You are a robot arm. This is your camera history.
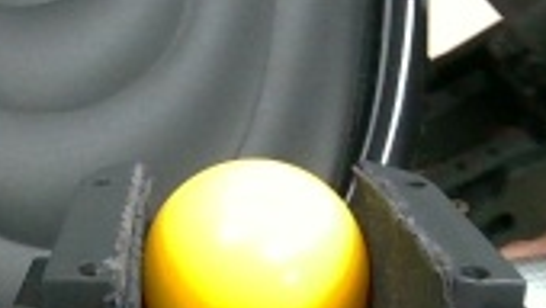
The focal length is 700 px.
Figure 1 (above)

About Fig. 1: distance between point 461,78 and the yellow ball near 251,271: 17.4 centimetres
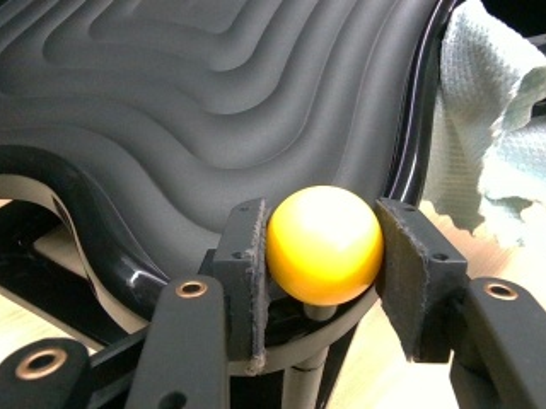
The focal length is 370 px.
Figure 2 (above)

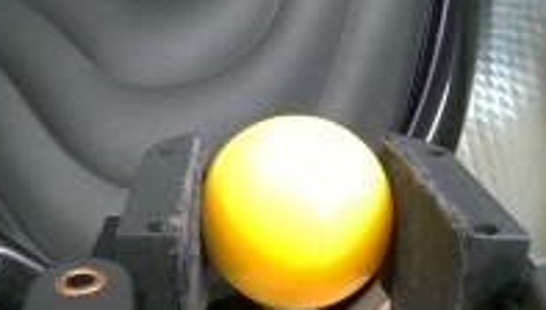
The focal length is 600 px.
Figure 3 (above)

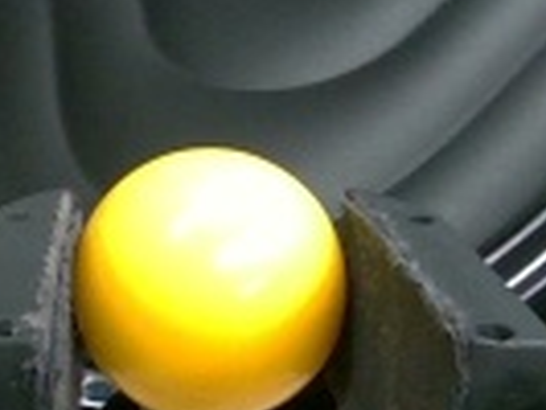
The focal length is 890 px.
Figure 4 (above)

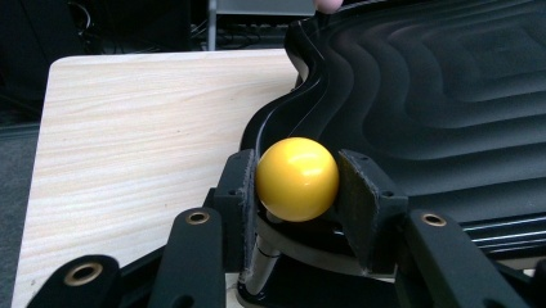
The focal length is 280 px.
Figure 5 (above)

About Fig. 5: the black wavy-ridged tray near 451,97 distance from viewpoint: 17.5 centimetres
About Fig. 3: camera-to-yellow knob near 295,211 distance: 8.4 centimetres
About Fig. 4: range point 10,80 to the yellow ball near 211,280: 9.2 centimetres
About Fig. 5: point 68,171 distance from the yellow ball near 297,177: 24.1 centimetres
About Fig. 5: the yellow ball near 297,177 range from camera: 9.1 centimetres
